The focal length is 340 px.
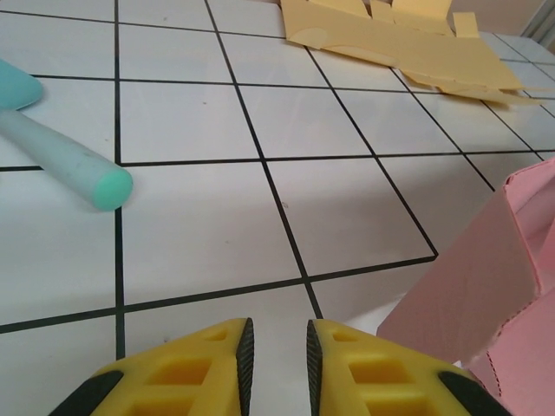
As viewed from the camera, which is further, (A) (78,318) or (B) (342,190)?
(B) (342,190)

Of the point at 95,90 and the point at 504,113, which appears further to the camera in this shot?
the point at 504,113

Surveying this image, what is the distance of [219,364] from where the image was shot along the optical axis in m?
0.066

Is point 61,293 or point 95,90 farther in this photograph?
point 95,90

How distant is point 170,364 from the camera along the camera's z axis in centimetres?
7.0

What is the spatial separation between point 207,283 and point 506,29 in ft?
2.487

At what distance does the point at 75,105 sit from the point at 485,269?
0.897ft

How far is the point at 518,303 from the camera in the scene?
0.260 ft

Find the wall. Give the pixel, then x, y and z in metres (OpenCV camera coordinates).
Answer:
(408, 43), at (0.180, -0.226, 0.463)

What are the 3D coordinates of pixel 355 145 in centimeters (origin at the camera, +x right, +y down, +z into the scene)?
(6.9, -5.5, 29.3)

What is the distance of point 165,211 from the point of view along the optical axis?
208 mm

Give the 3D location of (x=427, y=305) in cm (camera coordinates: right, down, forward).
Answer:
(5.4, 3.4, 12.1)

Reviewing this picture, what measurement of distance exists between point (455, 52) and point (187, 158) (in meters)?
0.440

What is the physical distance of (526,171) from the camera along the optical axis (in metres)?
0.107

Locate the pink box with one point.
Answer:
(486,286)

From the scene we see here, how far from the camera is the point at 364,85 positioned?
1.199 ft

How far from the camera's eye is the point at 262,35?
387 mm

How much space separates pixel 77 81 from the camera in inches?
10.50

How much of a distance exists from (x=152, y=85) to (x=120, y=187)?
0.457 feet
